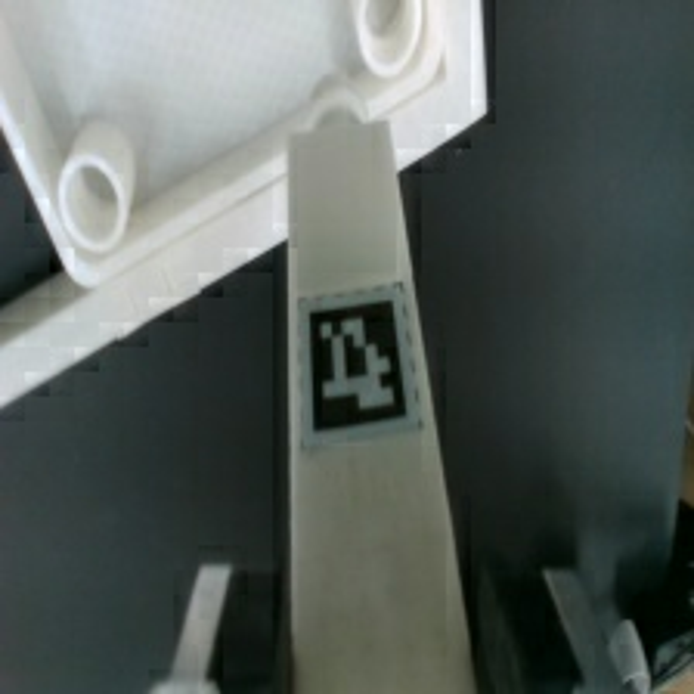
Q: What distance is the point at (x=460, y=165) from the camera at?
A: approximately 31.4 cm
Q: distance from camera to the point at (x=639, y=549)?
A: approximately 48.8 cm
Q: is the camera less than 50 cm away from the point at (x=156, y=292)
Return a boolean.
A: true
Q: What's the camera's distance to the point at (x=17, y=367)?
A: approximately 28.3 cm
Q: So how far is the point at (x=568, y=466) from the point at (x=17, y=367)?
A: approximately 41.3 cm
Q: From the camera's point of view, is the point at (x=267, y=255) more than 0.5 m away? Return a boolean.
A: false
